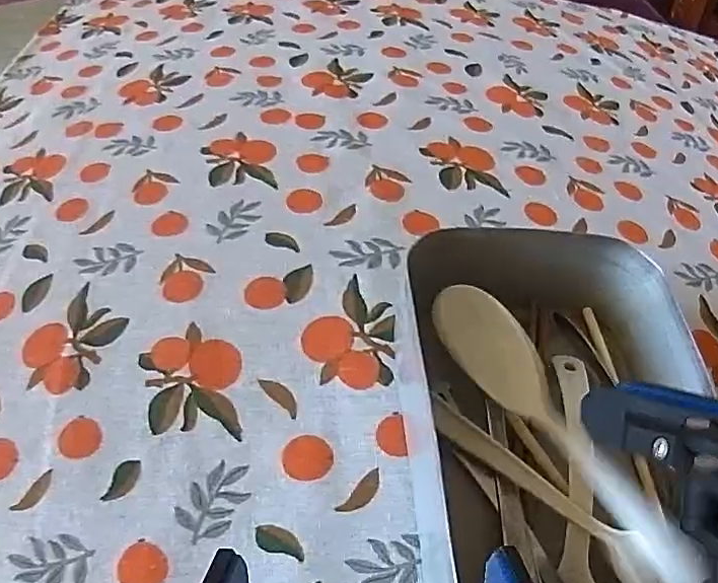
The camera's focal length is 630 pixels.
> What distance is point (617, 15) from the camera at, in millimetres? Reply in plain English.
From the lens, point (617, 15) is about 661 millimetres away.
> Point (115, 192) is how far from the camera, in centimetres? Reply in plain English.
The distance between the lens and point (115, 192) is 36.3 centimetres.
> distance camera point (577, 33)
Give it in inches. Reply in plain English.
Along the camera's viewing axis, point (577, 33) is 23.3 inches out.
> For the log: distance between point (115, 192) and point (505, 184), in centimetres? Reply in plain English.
From point (115, 192) to point (505, 184) it is 24.3 centimetres.
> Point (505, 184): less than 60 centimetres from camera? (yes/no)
yes
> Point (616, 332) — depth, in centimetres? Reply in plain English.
From the lens, point (616, 332) is about 30.1 centimetres away.
